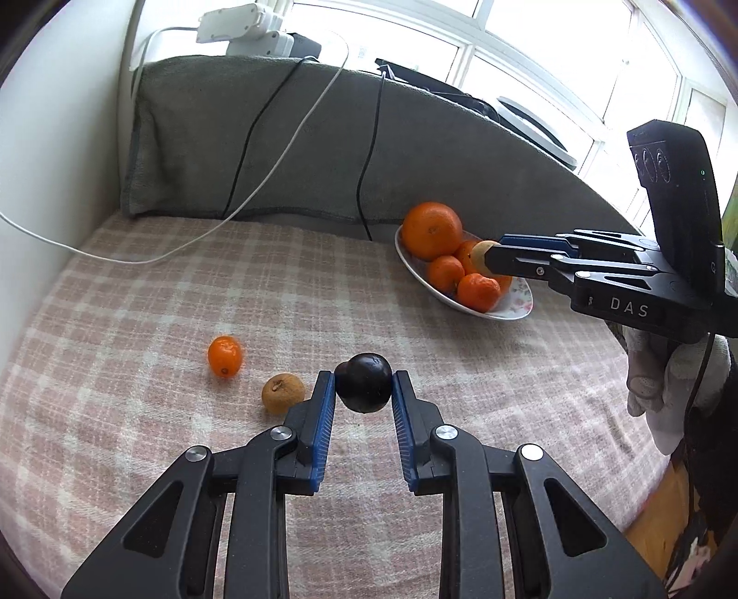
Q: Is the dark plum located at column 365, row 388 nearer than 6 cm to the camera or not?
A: Nope.
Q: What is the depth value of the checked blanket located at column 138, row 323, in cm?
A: 16.9 cm.
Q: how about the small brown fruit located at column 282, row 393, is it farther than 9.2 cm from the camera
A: Yep.
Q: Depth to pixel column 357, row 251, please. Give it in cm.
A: 31.7 cm.
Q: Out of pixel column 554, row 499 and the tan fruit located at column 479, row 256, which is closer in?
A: Pixel column 554, row 499.
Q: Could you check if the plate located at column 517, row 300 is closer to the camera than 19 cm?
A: Nope.
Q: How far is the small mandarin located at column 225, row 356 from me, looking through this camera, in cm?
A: 16.0 cm.
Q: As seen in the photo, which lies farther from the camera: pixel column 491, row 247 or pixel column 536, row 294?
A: Pixel column 536, row 294.
